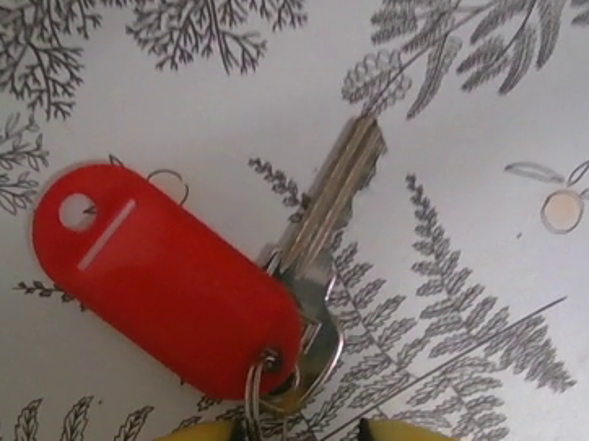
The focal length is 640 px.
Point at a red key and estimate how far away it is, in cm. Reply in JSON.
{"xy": [145, 266], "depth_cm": 10.2}
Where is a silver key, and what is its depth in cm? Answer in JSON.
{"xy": [301, 261], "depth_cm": 11.0}
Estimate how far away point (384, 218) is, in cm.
11.3
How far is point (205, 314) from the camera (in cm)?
10.1
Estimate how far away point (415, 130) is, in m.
0.115
